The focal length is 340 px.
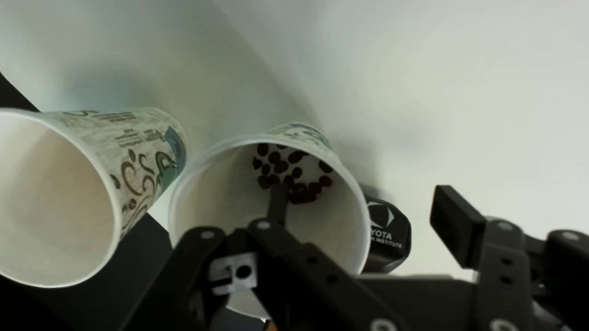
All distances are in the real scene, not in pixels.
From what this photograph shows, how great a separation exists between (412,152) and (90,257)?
209 mm

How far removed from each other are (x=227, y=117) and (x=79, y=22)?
12.0 centimetres

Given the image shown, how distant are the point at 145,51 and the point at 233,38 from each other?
0.213 ft

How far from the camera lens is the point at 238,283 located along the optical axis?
0.381 ft

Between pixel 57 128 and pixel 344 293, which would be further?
pixel 57 128

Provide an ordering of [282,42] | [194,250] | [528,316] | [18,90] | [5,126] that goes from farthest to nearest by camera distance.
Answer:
1. [18,90]
2. [282,42]
3. [5,126]
4. [194,250]
5. [528,316]

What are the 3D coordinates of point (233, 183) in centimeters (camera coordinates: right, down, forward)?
(-4.3, 1.2, 22.9)

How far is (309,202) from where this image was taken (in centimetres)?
24.5

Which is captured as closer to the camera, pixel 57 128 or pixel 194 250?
pixel 194 250

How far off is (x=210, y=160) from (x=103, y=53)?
146 millimetres

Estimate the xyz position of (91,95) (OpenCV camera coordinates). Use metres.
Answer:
(-0.153, -0.053, 0.252)

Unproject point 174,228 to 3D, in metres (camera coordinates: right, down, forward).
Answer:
(-0.057, 0.029, 0.158)

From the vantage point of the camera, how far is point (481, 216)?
130 mm

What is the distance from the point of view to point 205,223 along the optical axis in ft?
0.615

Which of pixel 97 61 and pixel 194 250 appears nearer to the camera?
pixel 194 250

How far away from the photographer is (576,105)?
22.1 centimetres

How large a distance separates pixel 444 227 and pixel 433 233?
11.8cm

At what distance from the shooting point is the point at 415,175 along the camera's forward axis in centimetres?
24.6

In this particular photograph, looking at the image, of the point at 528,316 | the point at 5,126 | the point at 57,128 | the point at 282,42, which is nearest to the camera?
the point at 528,316

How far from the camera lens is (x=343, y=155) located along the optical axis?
246 millimetres

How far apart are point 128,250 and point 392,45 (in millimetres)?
276

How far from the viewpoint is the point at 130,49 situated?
0.238 meters

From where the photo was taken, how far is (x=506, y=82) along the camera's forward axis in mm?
221
